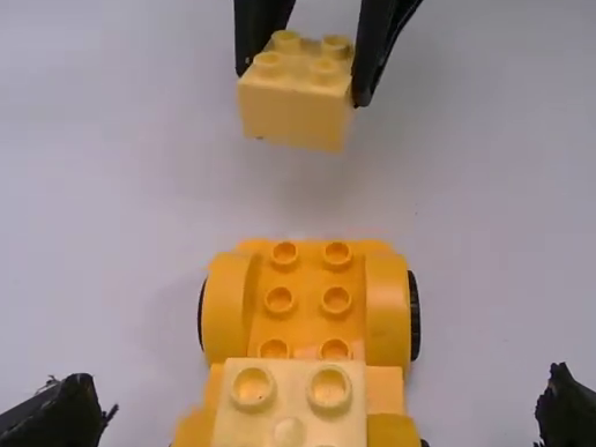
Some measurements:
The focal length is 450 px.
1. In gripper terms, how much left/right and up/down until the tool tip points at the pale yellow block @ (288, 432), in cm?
0.6cm left, 0.5cm down
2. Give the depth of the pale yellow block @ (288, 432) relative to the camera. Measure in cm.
9.4cm
